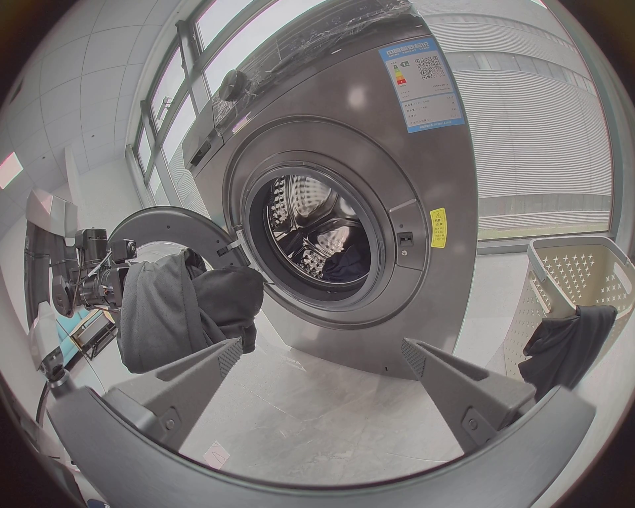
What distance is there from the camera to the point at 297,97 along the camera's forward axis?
0.184 meters

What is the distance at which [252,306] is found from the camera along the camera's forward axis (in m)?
0.236

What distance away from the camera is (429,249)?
0.212 meters

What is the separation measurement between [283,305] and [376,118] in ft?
1.564

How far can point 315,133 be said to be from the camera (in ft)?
0.688

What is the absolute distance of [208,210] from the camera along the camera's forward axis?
1.434 ft

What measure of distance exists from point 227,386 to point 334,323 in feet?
1.903

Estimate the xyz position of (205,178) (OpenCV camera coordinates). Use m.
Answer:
(-0.287, -0.191, 0.368)

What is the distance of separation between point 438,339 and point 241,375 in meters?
0.728

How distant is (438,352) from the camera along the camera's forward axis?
6.9 centimetres

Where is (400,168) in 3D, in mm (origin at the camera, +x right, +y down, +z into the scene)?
(99, -103, 183)

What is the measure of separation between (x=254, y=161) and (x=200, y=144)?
17.3cm

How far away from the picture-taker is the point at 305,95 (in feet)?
0.585

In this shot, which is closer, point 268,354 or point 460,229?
point 460,229

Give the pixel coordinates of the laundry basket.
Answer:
[576,285]

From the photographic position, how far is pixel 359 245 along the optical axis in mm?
491

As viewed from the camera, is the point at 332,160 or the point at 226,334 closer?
the point at 226,334
